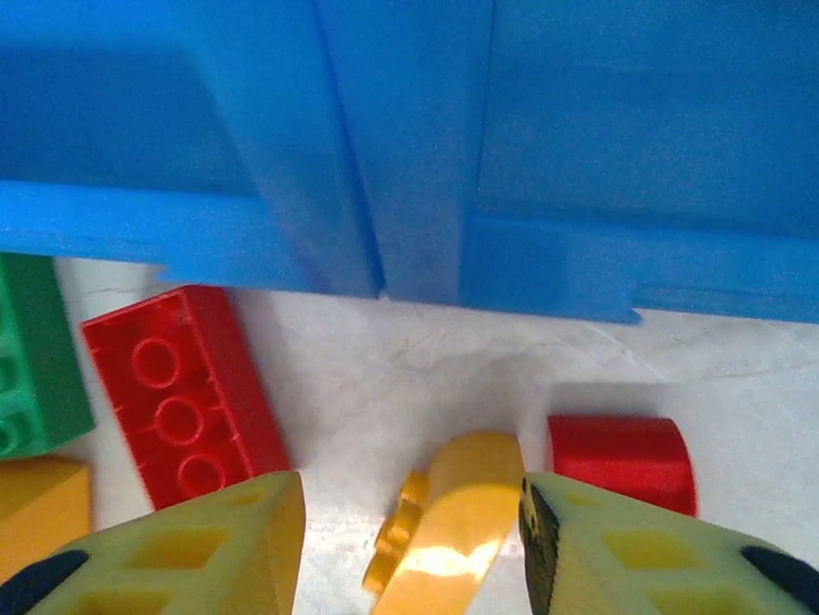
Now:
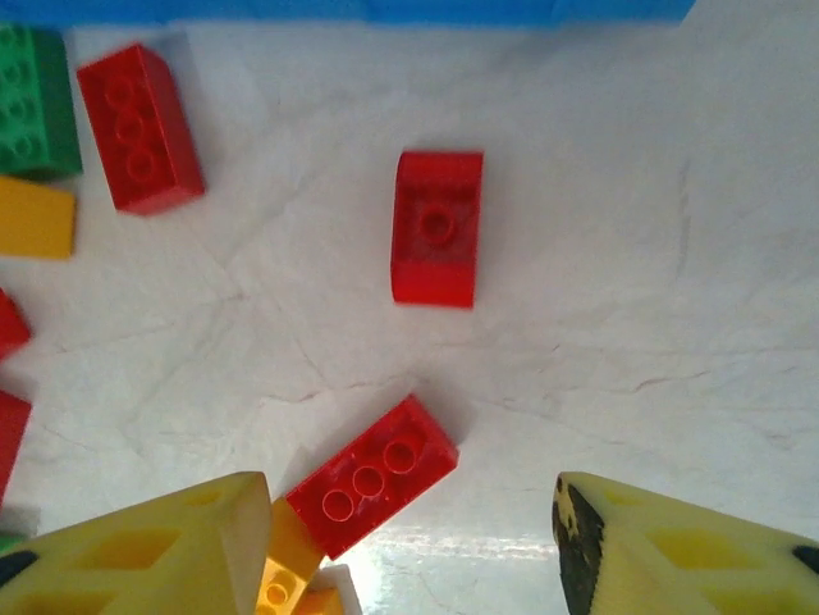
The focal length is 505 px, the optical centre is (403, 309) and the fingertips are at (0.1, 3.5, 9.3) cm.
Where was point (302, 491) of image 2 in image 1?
out of view
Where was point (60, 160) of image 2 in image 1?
[62, 440]
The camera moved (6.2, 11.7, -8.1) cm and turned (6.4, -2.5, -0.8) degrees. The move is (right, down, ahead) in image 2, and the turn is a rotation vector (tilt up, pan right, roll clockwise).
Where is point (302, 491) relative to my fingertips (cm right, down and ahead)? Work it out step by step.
Same point in image 1: out of view, so can't triangulate
Depth ≈ 19.9 cm
Right of the camera = (x − centre x) × depth / focal length = (302 − 403) × 19.9 / 505 = -4.0 cm
Down from the camera = (y − centre y) × depth / focal length = (491 − 309) × 19.9 / 505 = 7.2 cm
Offset = (right, down, depth) − fingertips = (-4.0, 7.2, 19.9) − (0.1, 3.5, 9.3) = (-4.1, 3.7, 10.6) cm
Would the fingertips close on that exact spot? no
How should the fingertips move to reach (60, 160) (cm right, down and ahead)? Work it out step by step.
Same point in image 1: (62, 440)
Lens distortion: small
With the camera's turn undone = (62, 440) rotated by (-6.4, 2.5, 0.8) degrees = (80, 493)
Shift in y = 493 − 160 = 333 px
Pixels from centre = 493 − 309 = 184 px
Depth = (focal length × move down − pixels from centre × move ahead) / shift = (505 × 11.7 − 184 × (-8.1)) / 333 = (5908.5 − (-1490.4)) / 333 = 7398.9 / 333 = 22.2 cm
Right of the camera ≈ -15.3 cm
Down from the camera ≈ -6.6 cm
Offset = (right, down, depth) − fingertips = (-15.3, -6.6, 22.2) − (0.1, 3.5, 9.3) = (-15.4, -10.1, 12.9) cm
Would the fingertips close on that exact spot? no
